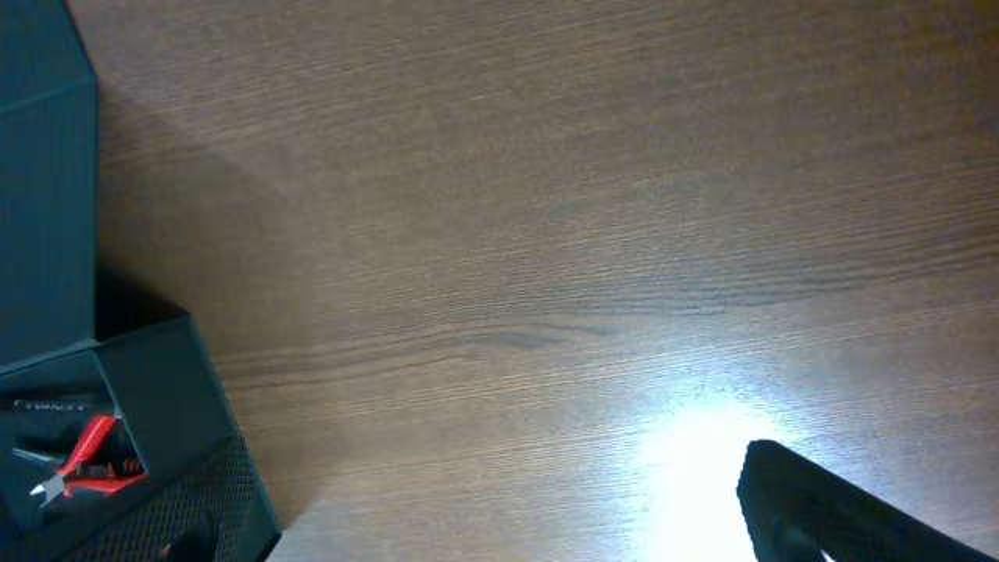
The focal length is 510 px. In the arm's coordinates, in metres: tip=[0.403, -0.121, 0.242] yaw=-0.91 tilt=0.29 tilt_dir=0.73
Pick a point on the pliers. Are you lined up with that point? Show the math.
Pliers: at (56, 486)
Where the gripper would land: (505, 278)
Offset right in the image ≈ -0.314 m
Offset up in the image ≈ -0.145 m
Image right, in the arm's axes = (cos(yaw), sin(yaw)) = (cos(-0.91), sin(-0.91)) = (0.614, -0.790)
Image up, in the arm's axes = (-sin(yaw), cos(yaw)) = (0.790, 0.614)
Move = offset right * image right + offset up * image up = -0.314 * (0.614, -0.790) + (-0.145) * (0.790, 0.614) = (-0.307, 0.159) m
Goal = tip + move = (0.403, -0.121) + (-0.307, 0.159) = (0.096, 0.038) m
Length of the move = sqrt((-0.307)^2 + 0.159^2) = 0.346 m
Lined up (within 0.02 m)? 0.346 >= 0.02, so no
